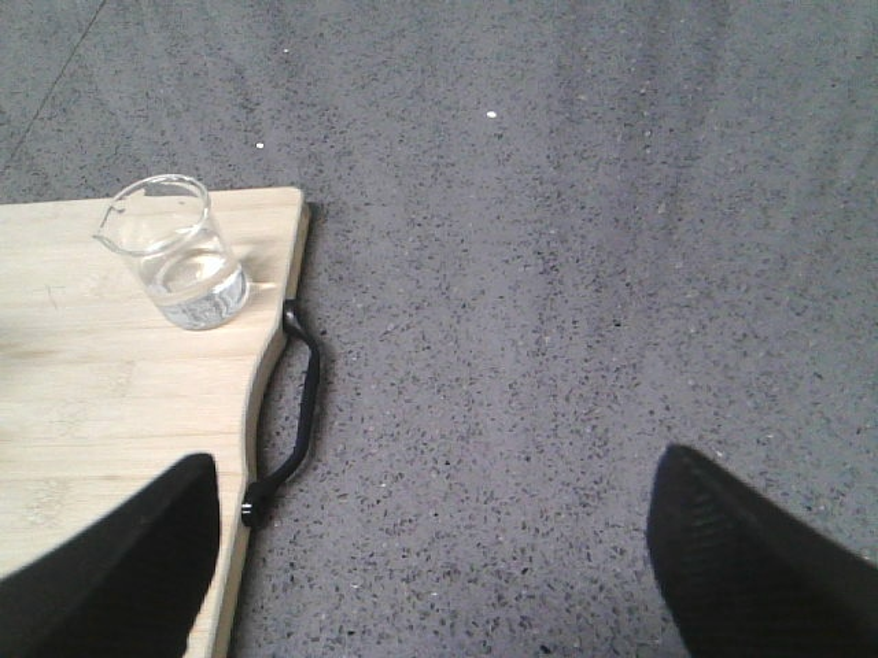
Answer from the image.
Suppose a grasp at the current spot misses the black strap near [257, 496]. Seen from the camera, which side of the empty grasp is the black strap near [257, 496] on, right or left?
Left.
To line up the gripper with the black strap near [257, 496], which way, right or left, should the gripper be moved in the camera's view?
Left.
